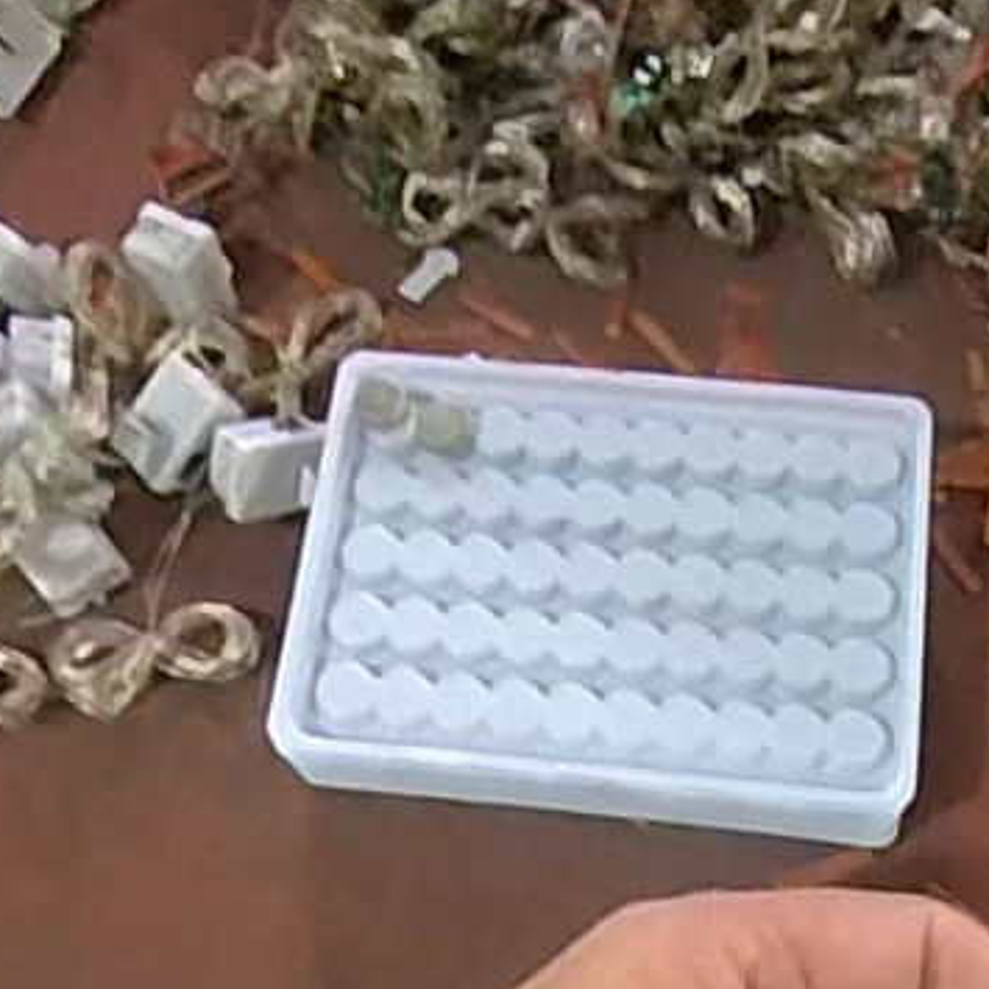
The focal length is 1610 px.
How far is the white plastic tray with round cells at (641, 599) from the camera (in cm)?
35.5
